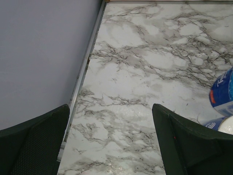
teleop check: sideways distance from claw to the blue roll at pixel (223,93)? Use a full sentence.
Taken left-right from the claw, the blue roll at pixel (223,93) is located 21.4 centimetres to the right.
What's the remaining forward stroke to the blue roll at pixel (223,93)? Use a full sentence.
The remaining forward travel before the fingers are even with the blue roll at pixel (223,93) is 8.8 centimetres.
